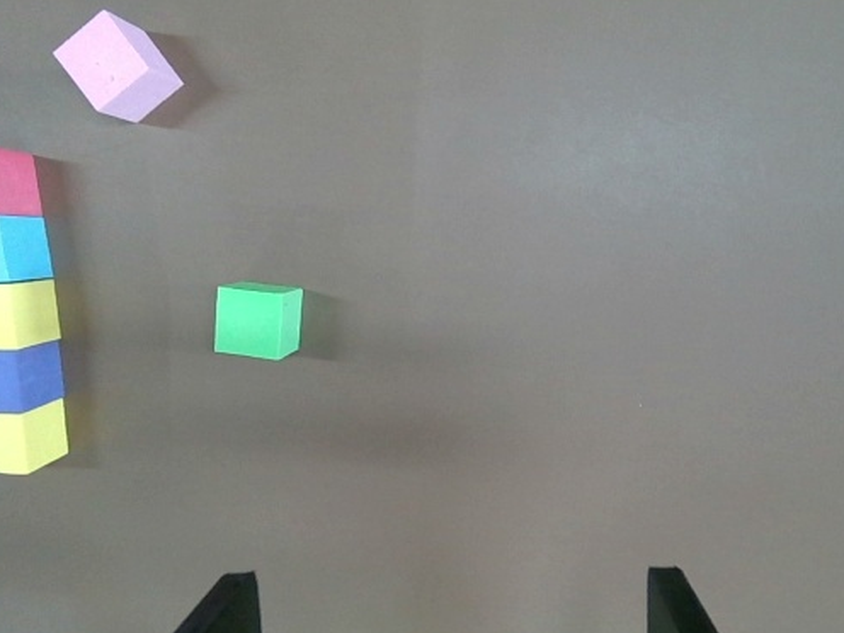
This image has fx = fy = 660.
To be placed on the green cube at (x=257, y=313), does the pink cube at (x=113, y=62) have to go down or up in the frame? down
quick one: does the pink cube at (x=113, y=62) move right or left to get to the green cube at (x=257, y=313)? right
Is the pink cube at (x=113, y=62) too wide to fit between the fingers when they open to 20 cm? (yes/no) no
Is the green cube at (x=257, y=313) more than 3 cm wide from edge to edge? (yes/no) yes
